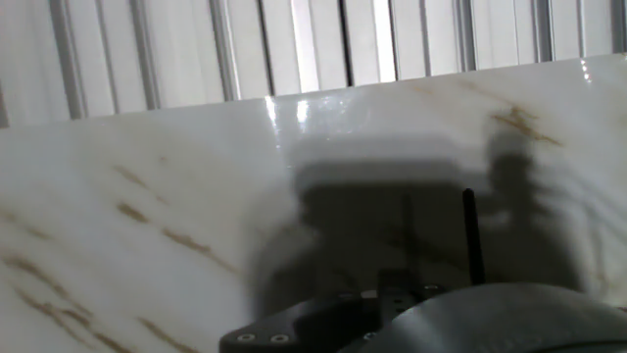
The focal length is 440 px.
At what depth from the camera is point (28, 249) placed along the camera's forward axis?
26.6cm

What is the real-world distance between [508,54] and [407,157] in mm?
84

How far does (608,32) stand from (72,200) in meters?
0.331

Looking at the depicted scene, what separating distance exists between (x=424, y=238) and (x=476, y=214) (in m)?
0.034

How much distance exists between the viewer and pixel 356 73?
0.259 m

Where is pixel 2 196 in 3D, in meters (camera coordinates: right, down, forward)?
(-0.188, 0.011, 0.262)

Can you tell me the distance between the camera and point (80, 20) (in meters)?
0.252

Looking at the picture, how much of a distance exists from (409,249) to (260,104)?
0.125 metres

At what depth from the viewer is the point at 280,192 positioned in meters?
0.265

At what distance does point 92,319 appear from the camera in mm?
272

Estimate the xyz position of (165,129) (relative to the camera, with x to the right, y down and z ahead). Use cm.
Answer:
(-9.0, -2.8, 25.9)

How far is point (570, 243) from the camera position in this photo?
27.2 centimetres

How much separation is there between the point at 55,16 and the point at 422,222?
0.244 metres

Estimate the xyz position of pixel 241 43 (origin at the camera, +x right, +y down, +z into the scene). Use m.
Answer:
(-0.045, -0.077, 0.255)

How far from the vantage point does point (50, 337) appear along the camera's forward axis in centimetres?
27.3

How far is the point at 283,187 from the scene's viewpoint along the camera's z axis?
265 millimetres

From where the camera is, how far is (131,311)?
10.68 inches

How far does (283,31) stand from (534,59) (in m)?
0.147
